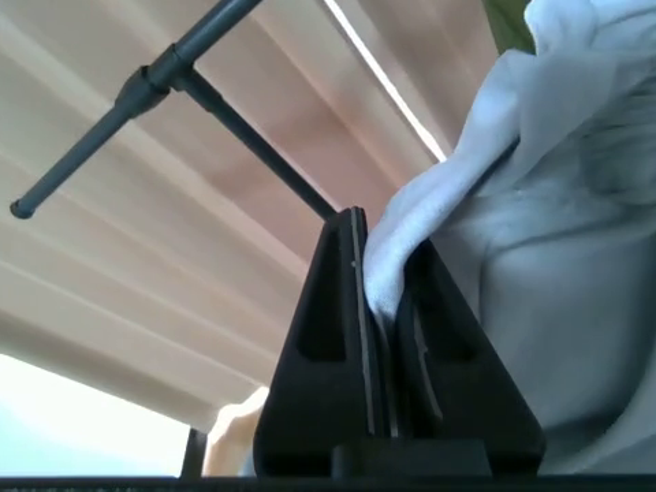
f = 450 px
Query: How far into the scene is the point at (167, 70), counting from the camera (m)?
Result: About 0.417 m
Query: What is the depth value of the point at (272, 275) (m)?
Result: About 1.117 m
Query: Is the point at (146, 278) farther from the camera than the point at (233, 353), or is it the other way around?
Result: The point at (233, 353)
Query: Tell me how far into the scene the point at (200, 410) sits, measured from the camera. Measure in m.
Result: About 1.576 m
